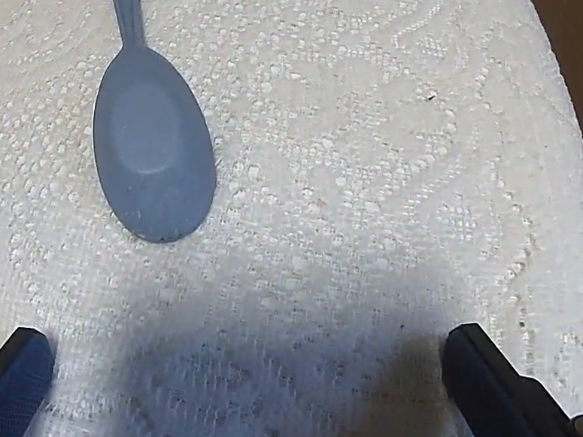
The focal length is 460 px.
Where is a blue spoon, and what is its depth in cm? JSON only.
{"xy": [155, 159], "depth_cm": 12.0}
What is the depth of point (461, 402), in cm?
9.2
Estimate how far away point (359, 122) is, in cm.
14.8
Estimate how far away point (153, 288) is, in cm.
11.9
